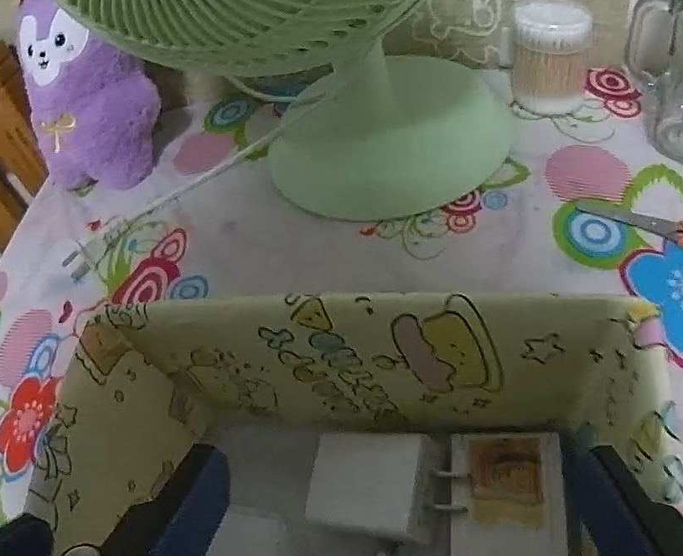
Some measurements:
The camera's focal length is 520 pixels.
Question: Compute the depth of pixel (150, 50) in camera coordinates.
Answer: Approximately 21.9 cm

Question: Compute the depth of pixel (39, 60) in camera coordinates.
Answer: Approximately 33.8 cm

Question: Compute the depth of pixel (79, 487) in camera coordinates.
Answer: Approximately 15.6 cm

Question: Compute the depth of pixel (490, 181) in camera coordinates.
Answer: Approximately 31.2 cm

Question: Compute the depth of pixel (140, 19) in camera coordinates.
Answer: Approximately 19.4 cm

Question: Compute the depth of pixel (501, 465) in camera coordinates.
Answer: Approximately 18.0 cm

